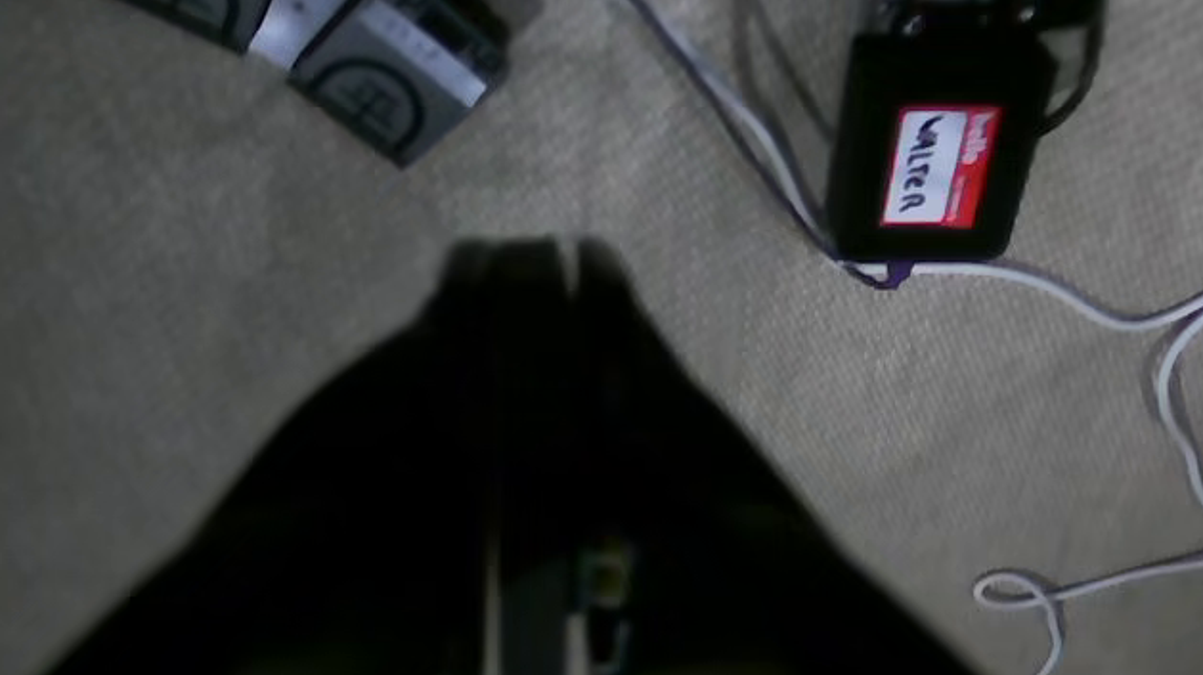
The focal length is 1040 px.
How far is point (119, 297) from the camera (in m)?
0.778
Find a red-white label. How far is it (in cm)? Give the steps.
Location: (936, 155)
Opposite edges: (927, 228), (952, 106)
Span in the image = sqrt((952 - 927)**2 + (228 - 106)**2) = 125 px
Actual span ~ 7.2 cm
Distance = focal length * actual span / span in the image = 1040 * 7.2 / 125 = 59.9 cm
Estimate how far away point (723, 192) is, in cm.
70.7
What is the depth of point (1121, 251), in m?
0.736
